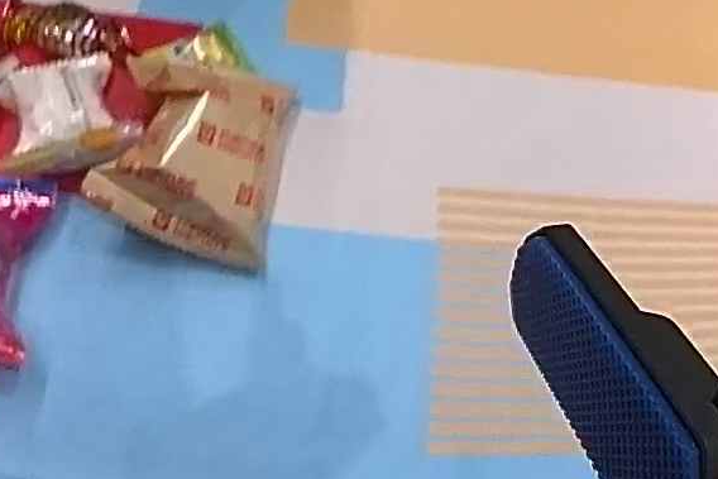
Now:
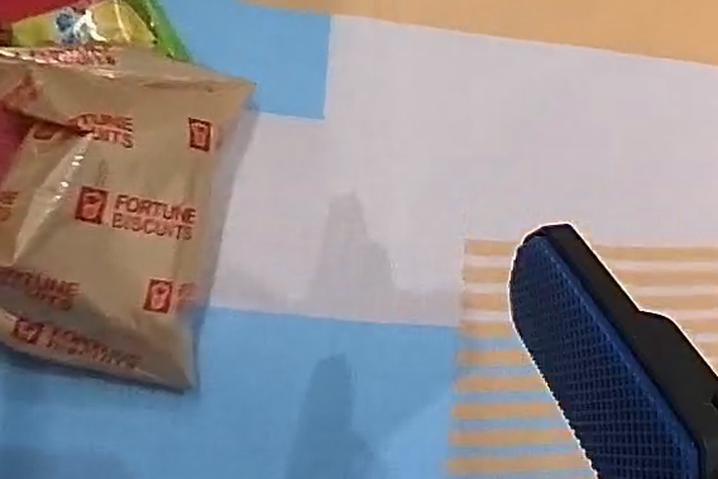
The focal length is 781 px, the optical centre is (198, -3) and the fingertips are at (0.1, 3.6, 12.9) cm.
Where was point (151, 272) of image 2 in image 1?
[240, 179]
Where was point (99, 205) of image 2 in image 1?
[211, 134]
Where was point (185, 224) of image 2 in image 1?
[260, 153]
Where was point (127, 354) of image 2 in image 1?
[222, 238]
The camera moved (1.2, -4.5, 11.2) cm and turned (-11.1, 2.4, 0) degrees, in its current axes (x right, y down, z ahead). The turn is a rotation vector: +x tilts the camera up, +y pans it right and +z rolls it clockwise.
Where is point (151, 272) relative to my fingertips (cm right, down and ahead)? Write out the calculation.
Match in image 1: (240, 179)
Lens distortion: small
With the camera's turn undone = (240, 179) rotated by (11.1, -2.4, 0) degrees = (206, 24)
Parallax in y = 24 − 272 = -248 px
Pixels from centre = 24 − (-3) = 27 px
Depth = (focal length × move down − pixels from centre × move ahead) ÷ parallax = (781 × (-4.5) − 27 × 11.2) ÷ (-248) = (-3514.5 − 302.4) ÷ (-248) = -3816.9 ÷ (-248) = 15.4 cm
Right of the camera ≈ -1.0 cm
Down from the camera ≈ 5.7 cm
From the fingertips = (right, down, depth) − fingertips = (-1.0, 5.7, 15.4) − (0.1, 3.6, 12.9) = (-1.1, 2.1, 2.5) cm
Between the fingers? no
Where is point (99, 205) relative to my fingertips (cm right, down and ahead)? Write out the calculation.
Match in image 1: (211, 134)
Lens distortion: small
With the camera's turn undone = (211, 134) rotated by (11.1, -2.4, 0) degrees = (178, -19)
Parallax in y = -19 − 205 = -224 px
Pixels from centre = -19 − (-3) = -16 px
Depth = (focal length × move down − pixels from centre × move ahead) ÷ parallax = (781 × (-4.5) − (-16) × 11.2) ÷ (-224) = (-3514.5 − (-179.2)) ÷ (-224) = -3335.3 ÷ (-224) = 14.9 cm
Right of the camera ≈ -2.0 cm
Down from the camera ≈ 4.1 cm
From the fingertips = (right, down, depth) − fingertips = (-2.0, 4.1, 14.9) − (0.1, 3.6, 12.9) = (-2.1, 0.5, 2.0) cm
Between the fingers? no
